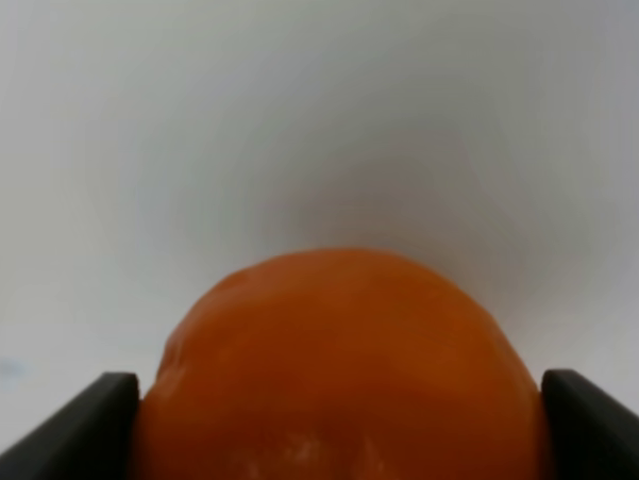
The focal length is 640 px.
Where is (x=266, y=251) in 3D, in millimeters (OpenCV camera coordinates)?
(-14, 3, 173)

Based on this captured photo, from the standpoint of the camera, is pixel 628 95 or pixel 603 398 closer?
pixel 603 398

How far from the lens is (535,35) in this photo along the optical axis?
148mm

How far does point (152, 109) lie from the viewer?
0.552 feet

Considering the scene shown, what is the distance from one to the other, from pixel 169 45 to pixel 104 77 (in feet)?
0.065

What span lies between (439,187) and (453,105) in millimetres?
20

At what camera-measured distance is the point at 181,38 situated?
0.162 m

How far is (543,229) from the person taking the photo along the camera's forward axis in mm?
158

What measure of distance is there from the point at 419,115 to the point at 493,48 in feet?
0.074

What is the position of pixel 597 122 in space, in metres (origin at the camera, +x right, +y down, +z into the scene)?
(0.064, -0.027, 0.150)

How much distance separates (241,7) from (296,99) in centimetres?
2.5

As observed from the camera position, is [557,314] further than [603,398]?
Yes

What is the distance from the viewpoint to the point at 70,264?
0.184 m

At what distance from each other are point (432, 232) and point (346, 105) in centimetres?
3.9

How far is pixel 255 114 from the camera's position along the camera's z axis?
0.538 ft

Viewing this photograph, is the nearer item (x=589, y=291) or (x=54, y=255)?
(x=589, y=291)

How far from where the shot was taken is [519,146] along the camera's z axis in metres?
0.155

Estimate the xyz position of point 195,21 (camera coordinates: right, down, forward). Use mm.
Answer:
(-31, -54, 161)

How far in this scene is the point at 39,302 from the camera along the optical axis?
0.620 feet

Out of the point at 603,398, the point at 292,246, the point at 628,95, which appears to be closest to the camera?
the point at 603,398

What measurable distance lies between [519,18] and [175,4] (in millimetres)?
82

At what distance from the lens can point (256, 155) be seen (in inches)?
6.56

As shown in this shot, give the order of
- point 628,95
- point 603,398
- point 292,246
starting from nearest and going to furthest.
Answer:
1. point 603,398
2. point 628,95
3. point 292,246
